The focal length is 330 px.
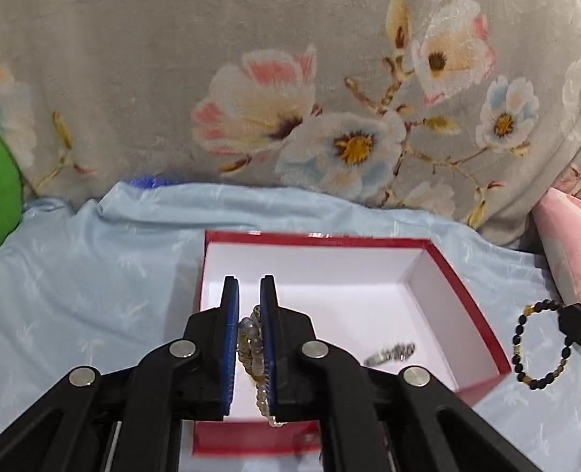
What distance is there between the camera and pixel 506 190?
1.905 ft

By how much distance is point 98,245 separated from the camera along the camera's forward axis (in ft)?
1.423

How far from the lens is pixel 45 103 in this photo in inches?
14.40

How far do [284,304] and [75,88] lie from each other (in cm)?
43.3

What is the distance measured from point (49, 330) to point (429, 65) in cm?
64.5

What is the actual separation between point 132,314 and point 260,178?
0.303 m

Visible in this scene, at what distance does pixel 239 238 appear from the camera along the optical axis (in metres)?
0.412

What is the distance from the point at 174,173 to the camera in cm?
51.7

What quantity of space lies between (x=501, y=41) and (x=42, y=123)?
0.768 metres

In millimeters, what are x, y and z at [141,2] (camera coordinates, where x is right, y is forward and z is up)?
(-181, 306, 293)

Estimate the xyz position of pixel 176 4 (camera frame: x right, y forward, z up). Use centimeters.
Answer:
(-13.6, 31.8, 28.8)

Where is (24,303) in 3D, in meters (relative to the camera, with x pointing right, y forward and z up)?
(-0.346, 0.326, -0.103)

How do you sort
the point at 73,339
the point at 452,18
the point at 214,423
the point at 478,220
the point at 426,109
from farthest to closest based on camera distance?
the point at 478,220 > the point at 426,109 > the point at 452,18 > the point at 73,339 > the point at 214,423

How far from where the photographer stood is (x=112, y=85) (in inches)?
14.98

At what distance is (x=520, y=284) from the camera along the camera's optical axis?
56.0 centimetres

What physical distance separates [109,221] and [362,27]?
489mm

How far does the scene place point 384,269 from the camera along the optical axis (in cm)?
48.7

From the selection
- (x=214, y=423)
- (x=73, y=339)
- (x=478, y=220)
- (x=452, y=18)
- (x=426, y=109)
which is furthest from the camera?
(x=478, y=220)

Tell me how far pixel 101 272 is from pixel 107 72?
0.285m

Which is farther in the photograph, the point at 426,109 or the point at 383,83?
the point at 426,109

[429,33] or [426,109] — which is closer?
[429,33]

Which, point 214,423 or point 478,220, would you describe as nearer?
point 214,423

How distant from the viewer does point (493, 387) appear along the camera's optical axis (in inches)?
11.50
